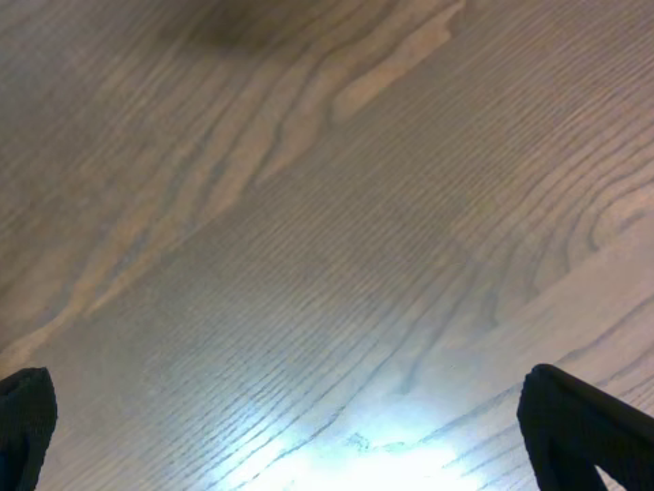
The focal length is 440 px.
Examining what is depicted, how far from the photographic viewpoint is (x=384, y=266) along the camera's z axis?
1.029 ft

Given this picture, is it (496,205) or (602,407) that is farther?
(496,205)

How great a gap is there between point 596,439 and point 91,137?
1.062 ft

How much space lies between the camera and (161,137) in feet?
0.985

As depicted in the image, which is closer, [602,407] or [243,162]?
[602,407]

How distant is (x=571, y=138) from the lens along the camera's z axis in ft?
1.044

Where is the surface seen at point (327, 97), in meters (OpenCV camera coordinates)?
(0.000, -0.102, 0.307)

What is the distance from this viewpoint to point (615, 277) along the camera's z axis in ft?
1.064

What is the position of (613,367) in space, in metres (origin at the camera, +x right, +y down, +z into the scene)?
(0.201, 0.086, 0.328)

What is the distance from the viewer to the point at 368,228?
312 millimetres

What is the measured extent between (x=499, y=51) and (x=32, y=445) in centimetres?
33.9

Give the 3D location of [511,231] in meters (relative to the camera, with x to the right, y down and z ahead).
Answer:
(0.127, -0.010, 0.318)

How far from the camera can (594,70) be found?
1.043 ft

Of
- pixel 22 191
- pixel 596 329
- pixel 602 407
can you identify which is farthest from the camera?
pixel 596 329

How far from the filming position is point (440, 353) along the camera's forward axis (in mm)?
318

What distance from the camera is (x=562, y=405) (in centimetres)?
8.4

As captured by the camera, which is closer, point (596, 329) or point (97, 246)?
point (97, 246)

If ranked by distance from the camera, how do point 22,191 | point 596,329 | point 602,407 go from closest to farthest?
point 602,407 → point 22,191 → point 596,329

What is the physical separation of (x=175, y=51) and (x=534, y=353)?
1.081 feet

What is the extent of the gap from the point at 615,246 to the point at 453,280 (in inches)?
4.52

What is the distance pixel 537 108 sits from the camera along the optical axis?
12.45 inches

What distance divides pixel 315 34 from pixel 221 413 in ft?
0.901

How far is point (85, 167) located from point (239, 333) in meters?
0.161
